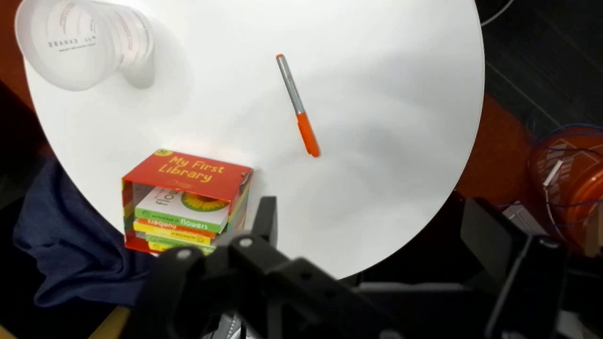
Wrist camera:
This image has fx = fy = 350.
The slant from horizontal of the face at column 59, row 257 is 9°.
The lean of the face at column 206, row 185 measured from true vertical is 1°.
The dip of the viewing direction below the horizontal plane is 63°.
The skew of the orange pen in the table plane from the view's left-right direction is 71°.
